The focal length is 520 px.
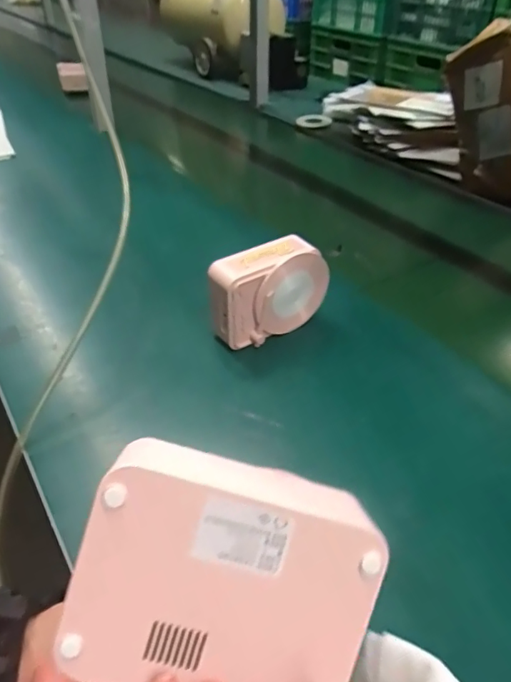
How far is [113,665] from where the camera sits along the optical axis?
0.736 ft

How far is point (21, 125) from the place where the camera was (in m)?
1.460

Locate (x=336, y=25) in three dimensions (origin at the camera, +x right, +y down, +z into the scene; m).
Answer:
(0.318, -1.244, 2.051)

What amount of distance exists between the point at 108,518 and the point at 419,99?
1.189m

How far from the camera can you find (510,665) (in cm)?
35.6

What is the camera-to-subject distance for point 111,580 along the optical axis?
8.61 inches

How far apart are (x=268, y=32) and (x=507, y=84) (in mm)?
741

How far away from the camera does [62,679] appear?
0.255 meters

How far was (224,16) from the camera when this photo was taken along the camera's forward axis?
1521 mm

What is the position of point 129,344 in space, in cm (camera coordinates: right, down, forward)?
(-16.0, 0.5, 65.9)

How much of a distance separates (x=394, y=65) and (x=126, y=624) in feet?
6.833

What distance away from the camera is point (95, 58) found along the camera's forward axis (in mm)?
1067

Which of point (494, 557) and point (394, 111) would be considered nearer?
point (494, 557)

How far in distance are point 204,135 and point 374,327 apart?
1.069m

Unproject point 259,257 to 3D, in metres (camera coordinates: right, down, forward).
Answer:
(0.004, -0.092, 0.571)

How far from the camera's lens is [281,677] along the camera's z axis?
229 millimetres

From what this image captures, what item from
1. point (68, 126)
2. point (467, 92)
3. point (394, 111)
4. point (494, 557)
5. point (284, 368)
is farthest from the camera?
point (68, 126)

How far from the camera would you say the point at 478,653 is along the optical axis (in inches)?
14.35

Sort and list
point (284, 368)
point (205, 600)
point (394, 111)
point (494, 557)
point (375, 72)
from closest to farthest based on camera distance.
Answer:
point (205, 600) < point (494, 557) < point (284, 368) < point (394, 111) < point (375, 72)

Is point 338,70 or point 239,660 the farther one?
point 338,70

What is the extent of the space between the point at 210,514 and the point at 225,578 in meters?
0.029

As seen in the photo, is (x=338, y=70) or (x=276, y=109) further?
(x=338, y=70)

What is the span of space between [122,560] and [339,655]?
4.10 inches
